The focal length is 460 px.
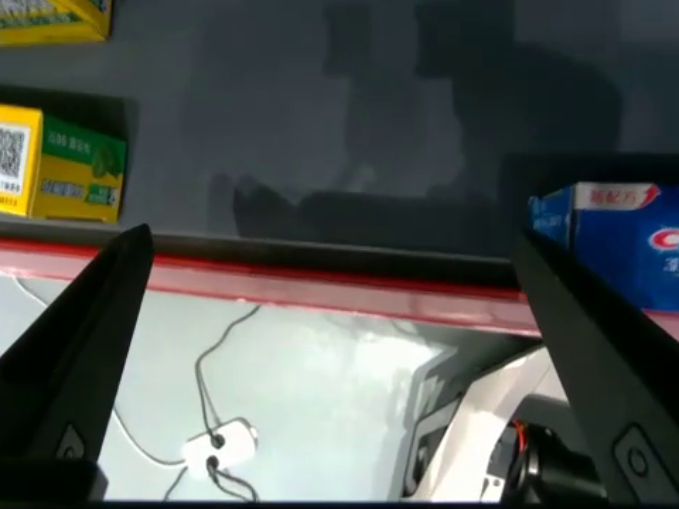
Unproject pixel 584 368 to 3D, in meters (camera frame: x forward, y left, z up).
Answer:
(0.101, -0.052, -0.024)

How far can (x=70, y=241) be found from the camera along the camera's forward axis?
0.683 feet

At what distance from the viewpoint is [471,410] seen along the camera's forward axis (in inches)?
31.81

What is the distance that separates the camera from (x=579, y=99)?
16.7 centimetres

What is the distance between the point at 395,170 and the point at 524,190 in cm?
4.6

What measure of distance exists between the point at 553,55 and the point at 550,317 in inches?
4.01

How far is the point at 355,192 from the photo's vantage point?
18.0 cm

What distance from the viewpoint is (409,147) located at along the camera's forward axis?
0.177 m

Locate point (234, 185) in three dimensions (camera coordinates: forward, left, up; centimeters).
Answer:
(18.7, 4.3, 2.8)

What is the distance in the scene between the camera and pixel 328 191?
0.182 m

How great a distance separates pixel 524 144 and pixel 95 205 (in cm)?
16.8

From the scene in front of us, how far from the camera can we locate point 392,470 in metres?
1.053

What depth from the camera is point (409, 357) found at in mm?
1007

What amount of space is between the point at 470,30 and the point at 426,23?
16mm

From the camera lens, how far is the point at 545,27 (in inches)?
6.63

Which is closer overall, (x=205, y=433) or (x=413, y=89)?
(x=413, y=89)

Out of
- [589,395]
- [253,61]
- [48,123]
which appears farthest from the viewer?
[253,61]

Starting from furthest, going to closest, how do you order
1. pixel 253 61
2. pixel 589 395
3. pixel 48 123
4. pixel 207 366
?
pixel 207 366, pixel 253 61, pixel 48 123, pixel 589 395

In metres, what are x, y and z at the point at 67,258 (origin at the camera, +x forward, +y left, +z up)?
(0.206, 0.127, -0.002)

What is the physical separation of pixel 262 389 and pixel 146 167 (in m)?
0.949

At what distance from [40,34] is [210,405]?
1.040 meters

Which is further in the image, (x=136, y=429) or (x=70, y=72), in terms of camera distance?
(x=136, y=429)

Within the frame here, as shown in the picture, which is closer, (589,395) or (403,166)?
(589,395)
